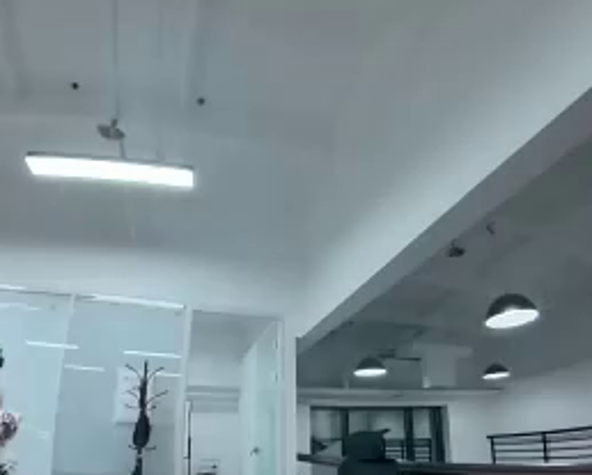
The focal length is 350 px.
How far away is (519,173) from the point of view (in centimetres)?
148.6

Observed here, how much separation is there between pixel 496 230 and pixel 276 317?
293.3cm

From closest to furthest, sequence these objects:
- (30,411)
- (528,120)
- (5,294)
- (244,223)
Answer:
1. (528,120)
2. (30,411)
3. (5,294)
4. (244,223)

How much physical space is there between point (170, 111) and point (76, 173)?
1.085 meters

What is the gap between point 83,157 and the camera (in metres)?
2.413

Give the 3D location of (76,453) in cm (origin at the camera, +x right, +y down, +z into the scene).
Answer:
(-203.3, 184.7, 244.0)

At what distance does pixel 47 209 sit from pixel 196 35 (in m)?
2.554

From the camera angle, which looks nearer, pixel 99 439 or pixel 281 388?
pixel 99 439

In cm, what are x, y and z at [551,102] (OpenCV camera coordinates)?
(100.8, -59.5, 124.5)

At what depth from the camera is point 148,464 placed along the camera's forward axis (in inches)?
101.32

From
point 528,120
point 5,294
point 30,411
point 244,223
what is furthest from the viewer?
point 244,223

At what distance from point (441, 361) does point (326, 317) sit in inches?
172.17

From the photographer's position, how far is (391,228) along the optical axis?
230.8 centimetres

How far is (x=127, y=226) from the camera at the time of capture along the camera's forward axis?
376.4 centimetres

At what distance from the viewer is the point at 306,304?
3.684 m

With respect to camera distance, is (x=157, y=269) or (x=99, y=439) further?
(x=157, y=269)

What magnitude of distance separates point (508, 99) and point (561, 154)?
344 millimetres

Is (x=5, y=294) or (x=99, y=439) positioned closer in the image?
(x=99, y=439)

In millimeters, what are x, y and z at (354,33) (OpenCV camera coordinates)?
(452, -1641, 2718)

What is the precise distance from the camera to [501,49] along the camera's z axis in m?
1.578

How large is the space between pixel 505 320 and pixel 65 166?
4214mm

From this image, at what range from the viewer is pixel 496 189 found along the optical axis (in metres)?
1.590

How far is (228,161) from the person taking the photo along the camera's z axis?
3649 mm
